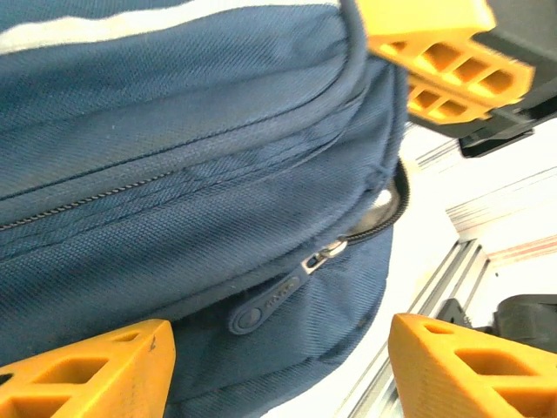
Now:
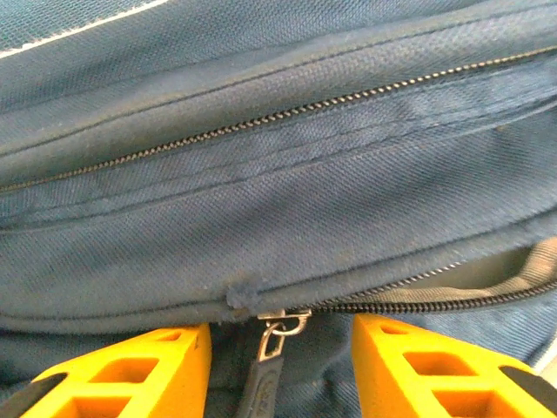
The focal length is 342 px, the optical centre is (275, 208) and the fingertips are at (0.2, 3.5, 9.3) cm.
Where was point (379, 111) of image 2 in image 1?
[169, 178]
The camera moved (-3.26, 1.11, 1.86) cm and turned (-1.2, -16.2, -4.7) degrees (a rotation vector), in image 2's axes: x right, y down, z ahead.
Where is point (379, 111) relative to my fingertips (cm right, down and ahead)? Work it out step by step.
Same point in image 1: (169, 178)
Lens distortion: small
Without the rotation = (169, 178) rotated by (1.2, 16.2, 4.7) degrees = (272, 168)
Disparity in x = 272 - 379 = -107 px
Pixels from centre = 272 - 275 = -3 px
Depth = (focal length × move right - pixels from centre × move ahead) / disparity = (342 × (-3.26) - (-3) × 1.86) / (-107) = (-1114.92 - (-5.58)) / (-107) = -1109.34 / (-107) = 10.4 cm
Right of the camera = (x - centre x) × depth / focal length = (379 - 275) × 10.4 / 342 = 3.2 cm
Down from the camera = (y - centre y) × depth / focal length = (111 - 208) × 10.4 / 342 = -2.9 cm
Offset = (right, down, depth) - fingertips = (3.2, -2.9, 10.4) - (0.2, 3.5, 9.3) = (3.0, -6.4, 1.1) cm
Between the fingers? no
